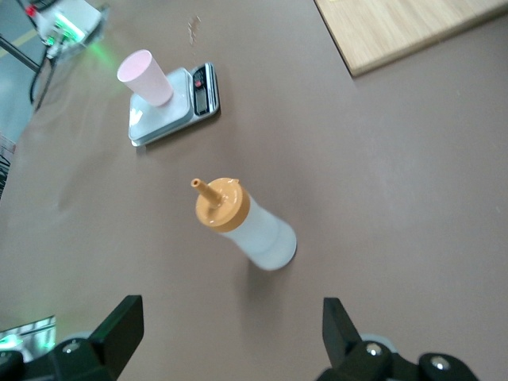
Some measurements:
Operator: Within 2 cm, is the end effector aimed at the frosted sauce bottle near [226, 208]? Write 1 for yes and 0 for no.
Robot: 0
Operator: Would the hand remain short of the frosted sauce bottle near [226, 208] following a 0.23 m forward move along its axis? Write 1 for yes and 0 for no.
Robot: 0
